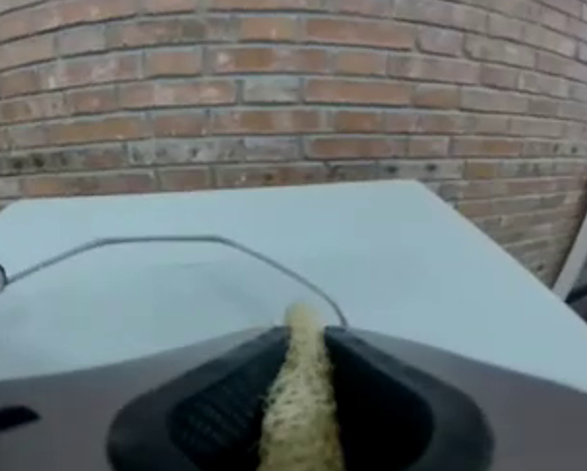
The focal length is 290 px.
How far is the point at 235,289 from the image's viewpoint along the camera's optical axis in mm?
312

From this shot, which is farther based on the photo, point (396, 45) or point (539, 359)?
point (396, 45)

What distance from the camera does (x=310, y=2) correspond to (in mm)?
435

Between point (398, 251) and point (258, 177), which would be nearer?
point (398, 251)

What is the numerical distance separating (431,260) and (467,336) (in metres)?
0.115

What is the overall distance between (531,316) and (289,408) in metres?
0.291

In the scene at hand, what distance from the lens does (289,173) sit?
2.035 feet

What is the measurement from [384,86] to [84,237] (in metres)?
0.607

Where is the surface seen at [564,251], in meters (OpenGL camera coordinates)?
(1.101, -0.111, -0.940)

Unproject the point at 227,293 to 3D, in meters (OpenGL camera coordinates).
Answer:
(-0.069, -0.062, -0.307)

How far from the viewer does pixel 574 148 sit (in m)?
0.685

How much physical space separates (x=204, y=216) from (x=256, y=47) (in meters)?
0.327

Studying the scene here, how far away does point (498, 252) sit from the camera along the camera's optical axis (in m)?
0.341

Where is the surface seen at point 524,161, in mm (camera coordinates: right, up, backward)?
(665, 189, -684)

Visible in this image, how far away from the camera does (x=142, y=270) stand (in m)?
0.333

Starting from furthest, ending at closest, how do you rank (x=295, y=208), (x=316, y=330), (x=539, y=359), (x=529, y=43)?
(x=529, y=43), (x=295, y=208), (x=539, y=359), (x=316, y=330)

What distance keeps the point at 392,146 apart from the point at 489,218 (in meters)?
0.422

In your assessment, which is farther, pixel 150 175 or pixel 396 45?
pixel 150 175

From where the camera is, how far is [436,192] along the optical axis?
697 millimetres

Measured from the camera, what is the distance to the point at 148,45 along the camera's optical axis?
44.5 centimetres

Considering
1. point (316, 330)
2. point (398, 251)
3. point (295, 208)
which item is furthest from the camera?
point (295, 208)

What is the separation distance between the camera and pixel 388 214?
0.438m

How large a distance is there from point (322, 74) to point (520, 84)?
1.740 feet
